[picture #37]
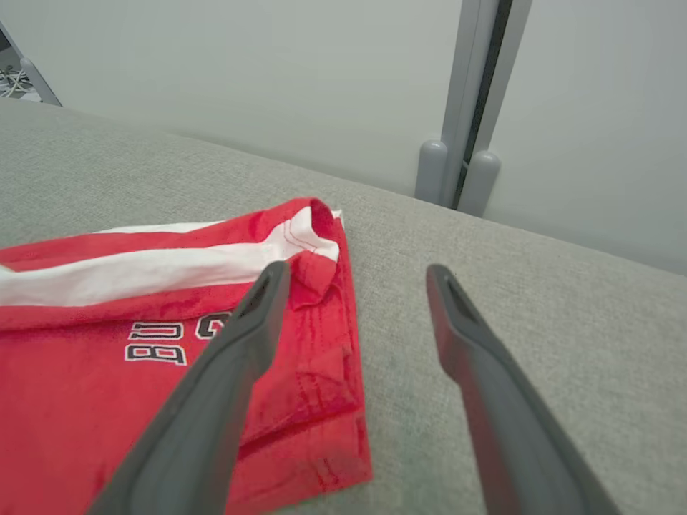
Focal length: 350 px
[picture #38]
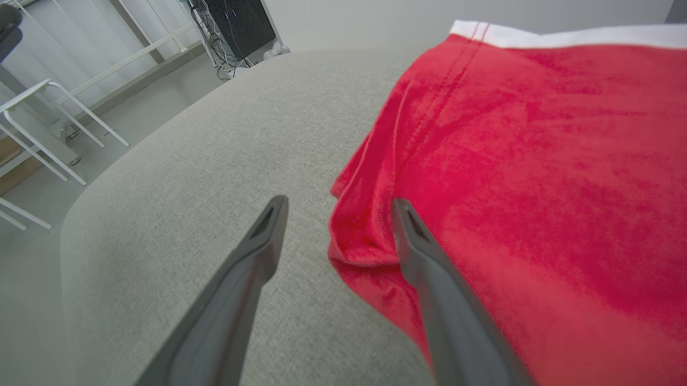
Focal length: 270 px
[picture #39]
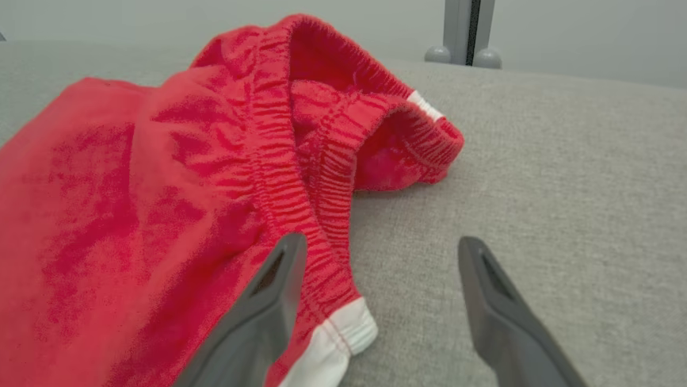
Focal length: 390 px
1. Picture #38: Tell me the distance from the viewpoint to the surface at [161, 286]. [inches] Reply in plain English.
I'd say 7.3 inches.
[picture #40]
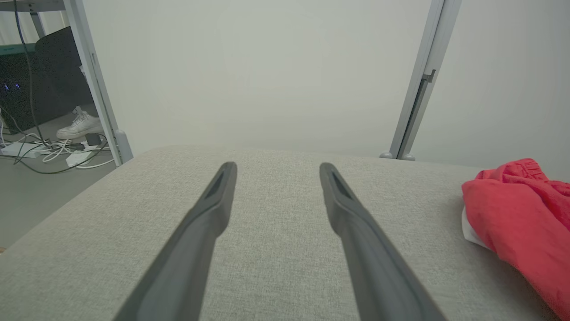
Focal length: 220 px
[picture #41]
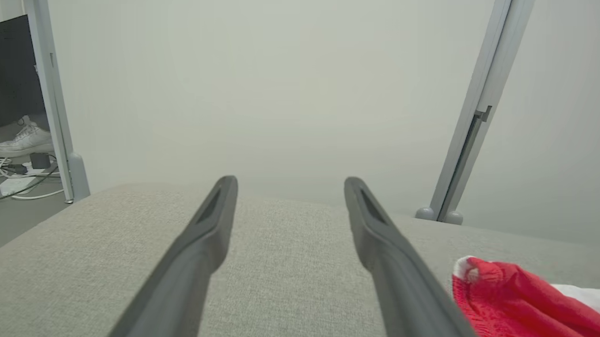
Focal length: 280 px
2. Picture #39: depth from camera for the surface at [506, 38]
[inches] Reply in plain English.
It's about 21.1 inches away.
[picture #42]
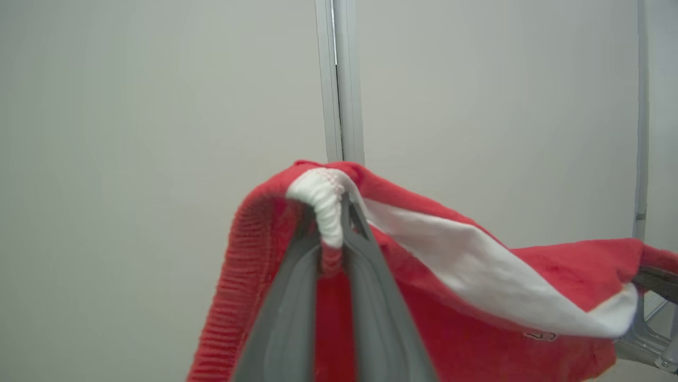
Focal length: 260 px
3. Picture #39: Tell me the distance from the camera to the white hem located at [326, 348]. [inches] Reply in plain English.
Its depth is about 4.8 inches.
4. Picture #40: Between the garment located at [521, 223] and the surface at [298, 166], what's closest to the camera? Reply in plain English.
The garment located at [521, 223] is nearer the lens.
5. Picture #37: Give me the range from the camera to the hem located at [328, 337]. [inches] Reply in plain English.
Roughly 6.5 inches from the viewpoint.
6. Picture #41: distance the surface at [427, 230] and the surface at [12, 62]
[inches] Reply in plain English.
About 72.3 inches.
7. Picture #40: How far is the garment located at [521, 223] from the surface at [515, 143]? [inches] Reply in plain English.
roughly 26.7 inches
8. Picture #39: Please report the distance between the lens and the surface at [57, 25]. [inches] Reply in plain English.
It's 33.8 inches away.
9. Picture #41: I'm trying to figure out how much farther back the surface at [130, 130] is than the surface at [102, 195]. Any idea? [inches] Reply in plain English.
Depth difference is 13.3 inches.
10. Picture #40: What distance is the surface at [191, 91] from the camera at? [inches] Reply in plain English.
28.9 inches from the camera.
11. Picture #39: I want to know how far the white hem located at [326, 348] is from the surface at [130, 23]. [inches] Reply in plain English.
Looks like 33.0 inches.
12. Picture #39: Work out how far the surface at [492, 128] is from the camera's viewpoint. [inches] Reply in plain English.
Roughly 9.0 inches from the viewpoint.
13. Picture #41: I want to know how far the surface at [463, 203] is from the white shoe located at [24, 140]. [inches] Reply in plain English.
Straight line: 71.4 inches.
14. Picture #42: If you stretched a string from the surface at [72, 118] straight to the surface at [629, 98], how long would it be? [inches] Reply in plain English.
They're about 46.1 inches apart.
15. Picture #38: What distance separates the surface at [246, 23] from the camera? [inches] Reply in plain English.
The depth is 71.1 inches.
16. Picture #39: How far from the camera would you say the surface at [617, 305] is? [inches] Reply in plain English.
Around 5.3 inches.
